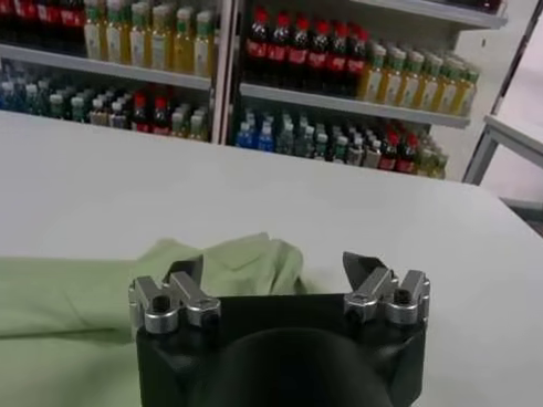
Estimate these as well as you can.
(1) which one closer to camera, the spot at (334, 258) or the spot at (372, 56)?
Solution: the spot at (334, 258)
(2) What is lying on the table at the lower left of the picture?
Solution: It is a piece of light green fabric, possibly a garment.
(3) Which sits further from the lens, the shirt at (58, 299) or the spot at (390, 228)?
Solution: the spot at (390, 228)
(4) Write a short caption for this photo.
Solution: Gripper over a white table near drink shelves
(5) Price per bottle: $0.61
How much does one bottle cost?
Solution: $0.61
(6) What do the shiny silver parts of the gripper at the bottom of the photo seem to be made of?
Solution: Metal
(7) What depth does the camera see the spot at (195, 39) at (m)?
Solution: 1.26 m
